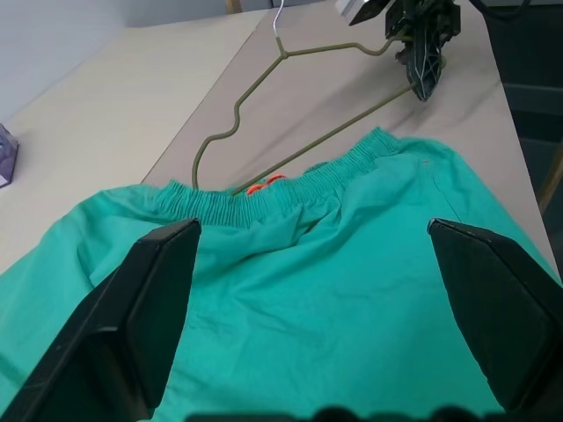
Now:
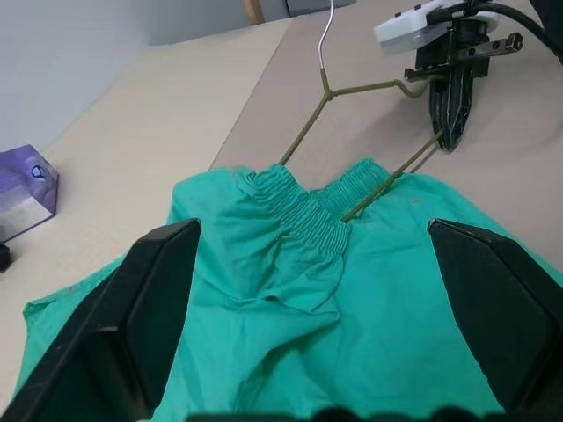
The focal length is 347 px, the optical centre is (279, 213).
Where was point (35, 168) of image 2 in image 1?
out of view
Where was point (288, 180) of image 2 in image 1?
moved
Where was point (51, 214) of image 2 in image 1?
[7, 181]
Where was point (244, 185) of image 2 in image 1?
moved
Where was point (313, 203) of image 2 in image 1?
moved
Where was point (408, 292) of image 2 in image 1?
[368, 282]
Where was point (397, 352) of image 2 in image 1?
[352, 339]
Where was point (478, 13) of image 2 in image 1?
moved
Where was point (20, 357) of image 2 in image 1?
out of view
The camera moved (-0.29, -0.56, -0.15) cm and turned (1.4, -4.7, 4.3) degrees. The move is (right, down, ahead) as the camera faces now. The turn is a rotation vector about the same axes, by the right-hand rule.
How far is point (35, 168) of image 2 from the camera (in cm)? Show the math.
In image 1: out of view, so can't triangulate
Depth by eye ≈ 49.9 cm
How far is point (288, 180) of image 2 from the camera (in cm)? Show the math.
In image 1: it moved, so can't triangulate
Depth by eye ≈ 26.3 cm
